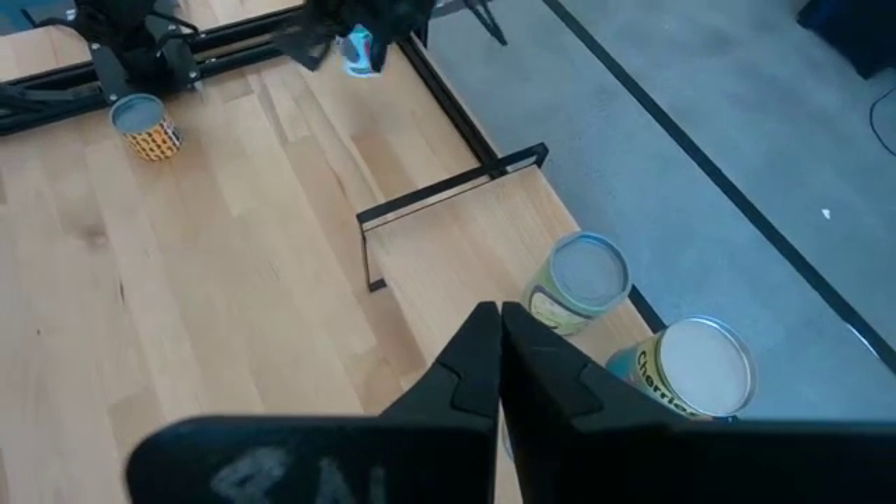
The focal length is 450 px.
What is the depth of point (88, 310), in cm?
51.6
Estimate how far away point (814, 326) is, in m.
1.539
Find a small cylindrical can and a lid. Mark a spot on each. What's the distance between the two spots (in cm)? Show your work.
Small cylindrical can: pixel (142, 121), depth ≈ 57.4 cm
Lid: pixel (704, 356), depth ≈ 30.7 cm
Difference across the image ≈ 61.3 cm
Depth difference = 57.4 − 30.7 = 26.7 cm
Distance = √(difference across the image² + depth difference²) = √(61.3² + 26.7²) = 66.9 cm
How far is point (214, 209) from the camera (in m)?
0.588
